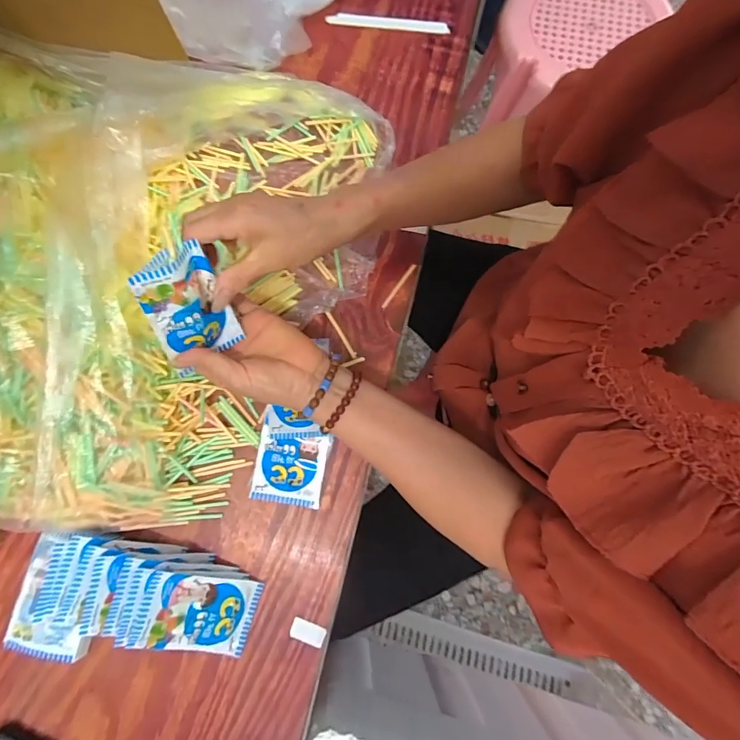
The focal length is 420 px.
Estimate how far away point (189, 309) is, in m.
0.329
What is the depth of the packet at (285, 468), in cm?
43.2
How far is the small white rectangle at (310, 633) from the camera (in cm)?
40.3
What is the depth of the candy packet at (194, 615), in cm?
38.7
